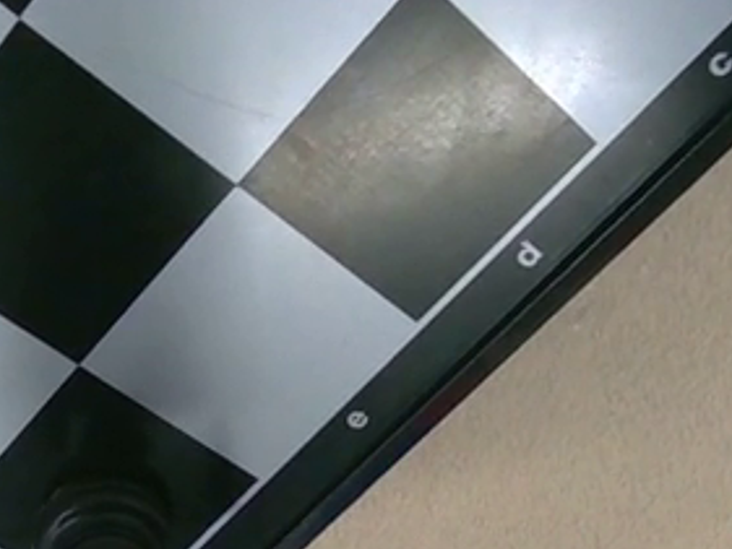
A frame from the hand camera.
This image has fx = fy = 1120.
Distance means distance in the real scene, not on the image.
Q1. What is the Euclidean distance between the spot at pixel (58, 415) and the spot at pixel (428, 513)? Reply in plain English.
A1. It's about 7 centimeters.

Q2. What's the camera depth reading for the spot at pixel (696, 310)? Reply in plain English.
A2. Its depth is about 18 centimeters.

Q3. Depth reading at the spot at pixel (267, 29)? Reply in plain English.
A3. That's 13 centimeters.

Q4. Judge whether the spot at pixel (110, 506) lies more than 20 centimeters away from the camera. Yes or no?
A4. no

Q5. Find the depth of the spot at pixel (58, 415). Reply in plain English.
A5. Maybe 14 centimeters.

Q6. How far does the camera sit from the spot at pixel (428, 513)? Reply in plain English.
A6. That's 19 centimeters.

